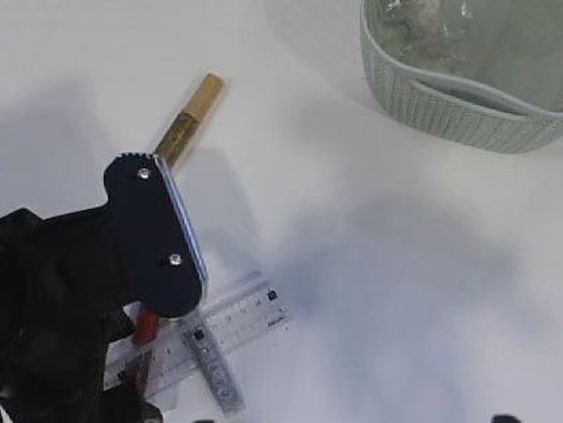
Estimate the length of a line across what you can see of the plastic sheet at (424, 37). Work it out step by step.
Physical span ≈ 5.5 cm
Endpoints: (384, 37), (468, 37)
Apparent span = 468 - 384 = 84 px
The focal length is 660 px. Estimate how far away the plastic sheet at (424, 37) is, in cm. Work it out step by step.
Depth = focal length × physical span / apparent span = 660 × 5.5 / 84 = 43.2 cm
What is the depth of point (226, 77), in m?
0.446
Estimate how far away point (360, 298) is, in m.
0.424
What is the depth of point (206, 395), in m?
0.407
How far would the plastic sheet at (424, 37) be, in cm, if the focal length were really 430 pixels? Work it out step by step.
Depth = focal length × physical span / apparent span = 430 × 5.5 / 84 = 28.2 cm
